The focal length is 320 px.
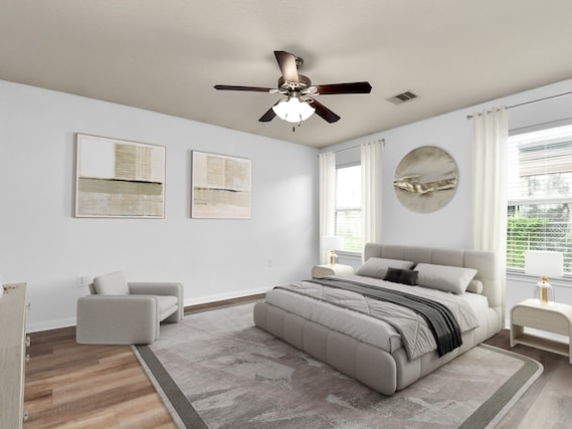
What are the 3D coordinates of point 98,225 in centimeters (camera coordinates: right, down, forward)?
(-240, 14, 414)

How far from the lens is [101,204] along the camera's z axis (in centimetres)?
413

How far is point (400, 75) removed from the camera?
326cm

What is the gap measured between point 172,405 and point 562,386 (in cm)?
298

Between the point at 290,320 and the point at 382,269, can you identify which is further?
the point at 382,269

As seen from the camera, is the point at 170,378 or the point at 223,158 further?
the point at 223,158

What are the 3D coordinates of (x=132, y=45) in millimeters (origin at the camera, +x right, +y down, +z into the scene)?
(-1336, -1473, 2808)

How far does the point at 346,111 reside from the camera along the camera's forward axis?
14.1ft

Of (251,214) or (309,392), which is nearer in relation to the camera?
(309,392)

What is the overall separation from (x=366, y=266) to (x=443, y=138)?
7.02ft

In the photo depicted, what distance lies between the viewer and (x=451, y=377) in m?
2.56

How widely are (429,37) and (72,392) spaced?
3960 mm

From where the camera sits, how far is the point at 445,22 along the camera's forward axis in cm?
237

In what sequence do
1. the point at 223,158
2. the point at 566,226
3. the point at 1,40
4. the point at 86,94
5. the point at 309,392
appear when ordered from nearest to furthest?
the point at 309,392 → the point at 1,40 → the point at 566,226 → the point at 86,94 → the point at 223,158

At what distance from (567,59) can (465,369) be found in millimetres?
3012

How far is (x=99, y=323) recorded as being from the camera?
10.8 ft

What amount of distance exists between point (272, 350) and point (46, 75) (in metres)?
3.72

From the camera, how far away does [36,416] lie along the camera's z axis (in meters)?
2.13

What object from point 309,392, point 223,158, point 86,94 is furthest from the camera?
point 223,158

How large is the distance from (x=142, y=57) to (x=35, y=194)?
2.11 meters

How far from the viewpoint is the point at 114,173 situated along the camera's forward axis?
4222 millimetres

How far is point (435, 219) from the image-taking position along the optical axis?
4487 mm

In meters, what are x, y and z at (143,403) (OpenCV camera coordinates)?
(-1.00, 1.34, 2.27)
